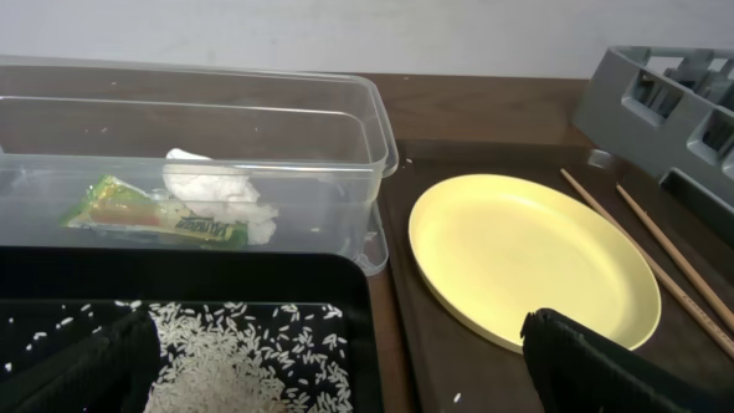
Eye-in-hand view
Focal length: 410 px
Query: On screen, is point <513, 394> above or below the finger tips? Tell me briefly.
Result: In the shot, point <513, 394> is below the finger tips.
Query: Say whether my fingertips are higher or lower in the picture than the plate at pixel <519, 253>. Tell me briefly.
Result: In the picture, the fingertips appear lower than the plate at pixel <519, 253>.
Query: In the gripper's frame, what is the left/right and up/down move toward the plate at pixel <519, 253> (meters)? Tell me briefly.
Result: Move the gripper 0.148 m right and 0.119 m down.
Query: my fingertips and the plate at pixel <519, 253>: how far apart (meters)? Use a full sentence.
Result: Right now, the plate at pixel <519, 253> is 0.277 m from the gripper tips.
